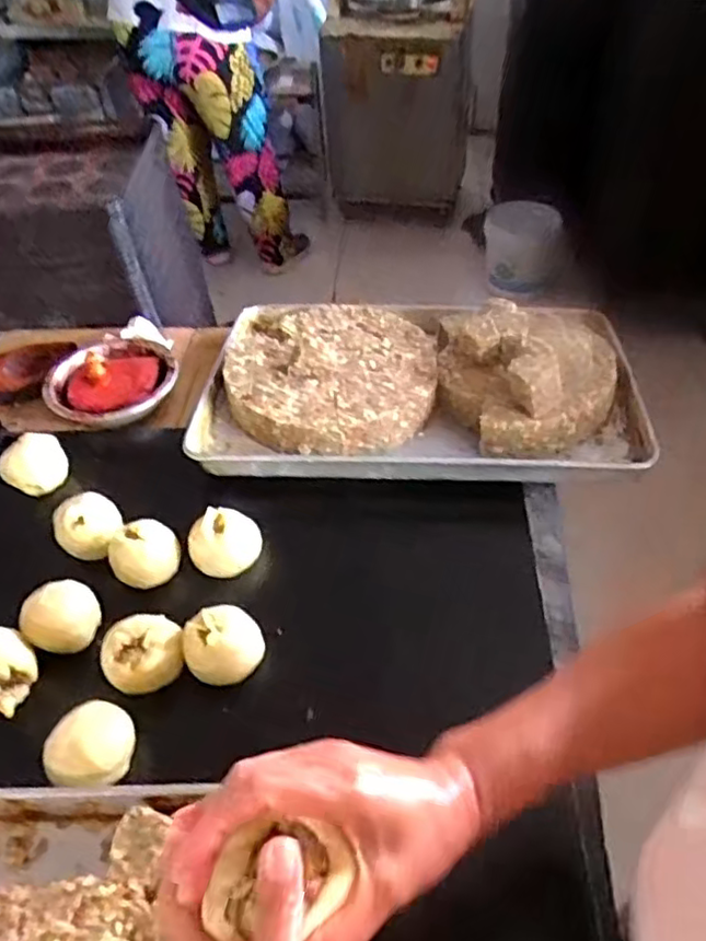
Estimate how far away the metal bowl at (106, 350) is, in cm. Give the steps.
Edge pixels: (44, 403), (178, 362)
Real size: about 20.9 cm
Size in the image = sqrt((178 - 44)^2 + (403 - 362)^2) = 140 px
Focal length: about 700 px
Depth = focal length * real size / size in the image = 700 * 20.9 / 140 = 104.5 cm
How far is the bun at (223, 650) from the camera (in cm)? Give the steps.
Edge pixels: (181, 645), (265, 645)
Real size: about 8.7 cm
Size in the image = 265 - 181 = 84 px
Depth = focal length * real size / size in the image = 700 * 8.7 / 84 = 72.5 cm
